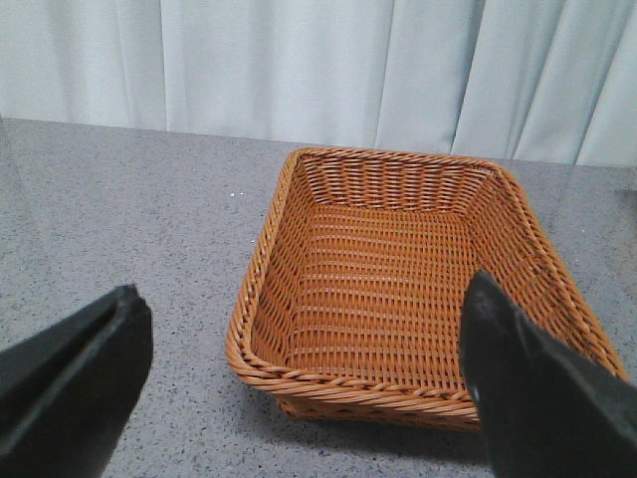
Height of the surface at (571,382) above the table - 22.9 centimeters
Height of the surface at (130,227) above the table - 0.0 centimeters
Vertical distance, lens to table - 28.5 centimeters
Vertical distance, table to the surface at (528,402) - 21.9 centimeters
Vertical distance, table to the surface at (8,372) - 23.0 centimeters
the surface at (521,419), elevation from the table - 21.5 centimeters
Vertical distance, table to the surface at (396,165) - 6.0 centimeters
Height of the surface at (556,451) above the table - 21.8 centimeters
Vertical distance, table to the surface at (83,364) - 22.4 centimeters
